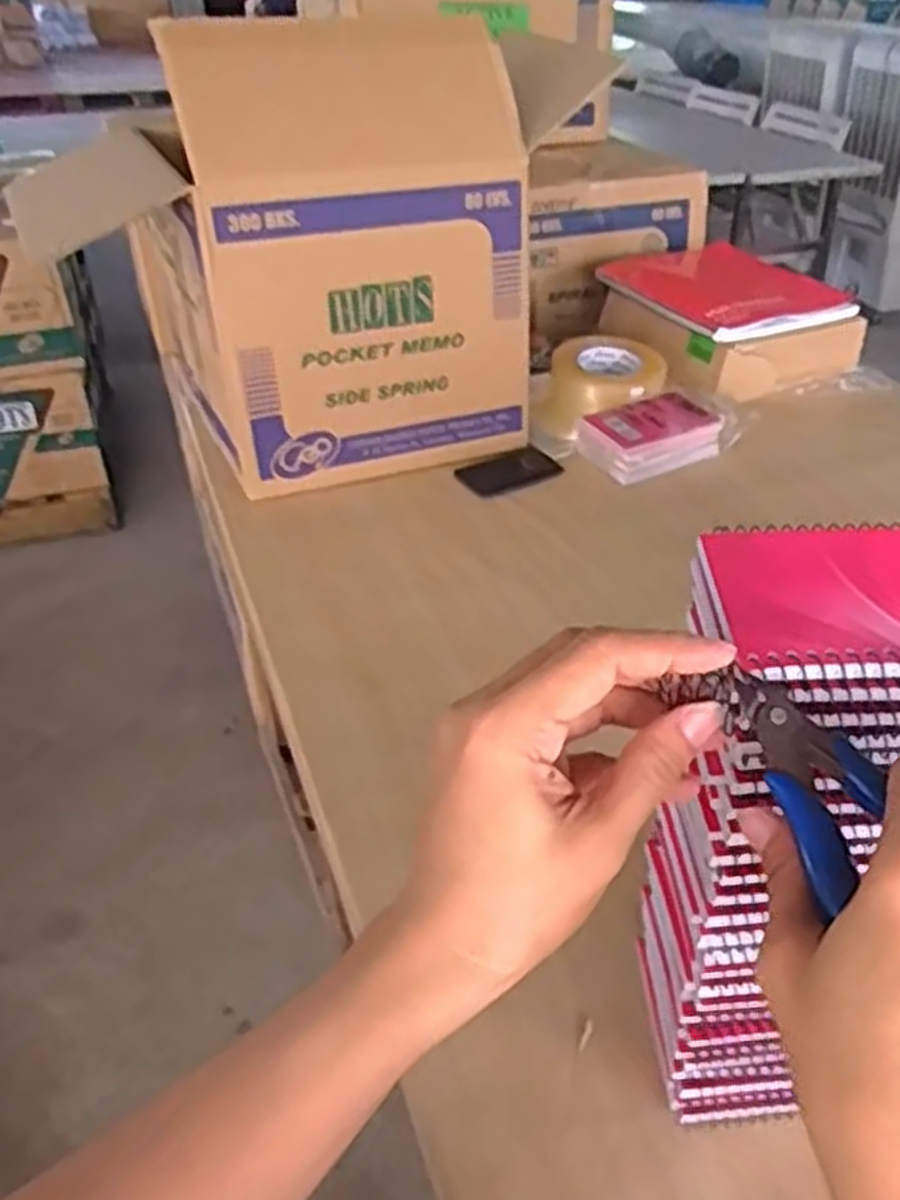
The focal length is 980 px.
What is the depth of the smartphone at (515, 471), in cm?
104.4
